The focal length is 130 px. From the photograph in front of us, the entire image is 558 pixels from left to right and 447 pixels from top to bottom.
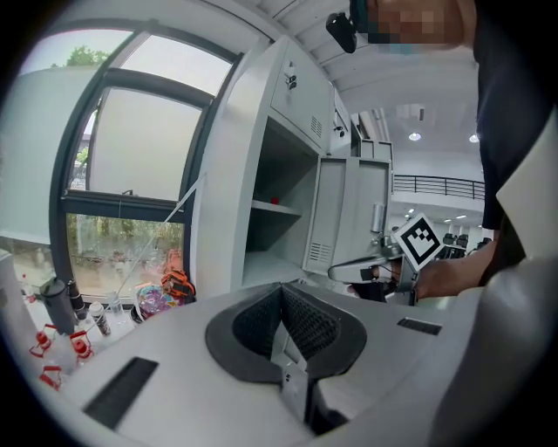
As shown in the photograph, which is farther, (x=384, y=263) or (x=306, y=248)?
(x=306, y=248)

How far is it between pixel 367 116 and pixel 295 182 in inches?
178.26

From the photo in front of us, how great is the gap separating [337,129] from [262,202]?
48.7 centimetres

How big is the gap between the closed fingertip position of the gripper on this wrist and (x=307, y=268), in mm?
385

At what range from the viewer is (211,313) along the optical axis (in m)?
0.061

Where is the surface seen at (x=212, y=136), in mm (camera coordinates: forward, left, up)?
(661, 404, 514)

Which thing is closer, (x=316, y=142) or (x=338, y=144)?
(x=316, y=142)

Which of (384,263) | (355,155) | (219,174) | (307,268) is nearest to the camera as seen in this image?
(384,263)

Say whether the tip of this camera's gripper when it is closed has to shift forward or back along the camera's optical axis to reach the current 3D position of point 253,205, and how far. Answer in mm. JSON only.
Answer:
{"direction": "forward", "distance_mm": 248}

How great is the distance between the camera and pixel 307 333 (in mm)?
74

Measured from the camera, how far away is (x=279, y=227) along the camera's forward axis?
0.596m

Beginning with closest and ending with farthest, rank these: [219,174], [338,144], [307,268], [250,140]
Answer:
[250,140] < [219,174] < [307,268] < [338,144]

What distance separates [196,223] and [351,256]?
75.6cm

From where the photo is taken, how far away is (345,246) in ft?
1.345

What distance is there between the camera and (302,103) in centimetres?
35.7

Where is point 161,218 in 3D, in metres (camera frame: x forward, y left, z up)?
(0.650, 0.722, 0.021)

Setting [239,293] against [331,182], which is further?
[331,182]

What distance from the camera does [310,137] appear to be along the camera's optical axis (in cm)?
40.6

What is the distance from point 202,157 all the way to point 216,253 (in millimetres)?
725

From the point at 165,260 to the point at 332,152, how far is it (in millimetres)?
1166

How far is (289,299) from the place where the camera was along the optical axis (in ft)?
0.308

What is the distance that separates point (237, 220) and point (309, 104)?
1.561 feet

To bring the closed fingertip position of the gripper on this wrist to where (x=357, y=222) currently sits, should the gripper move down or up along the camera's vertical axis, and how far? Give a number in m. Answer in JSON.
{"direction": "up", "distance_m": 0.053}

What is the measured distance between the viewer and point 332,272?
0.217 metres

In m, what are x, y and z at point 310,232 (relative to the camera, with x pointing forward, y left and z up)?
(0.462, -0.111, -0.037)

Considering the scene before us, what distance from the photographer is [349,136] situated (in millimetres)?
647

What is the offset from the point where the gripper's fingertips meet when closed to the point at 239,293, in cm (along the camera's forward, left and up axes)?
(-2.3, 3.7, 0.1)
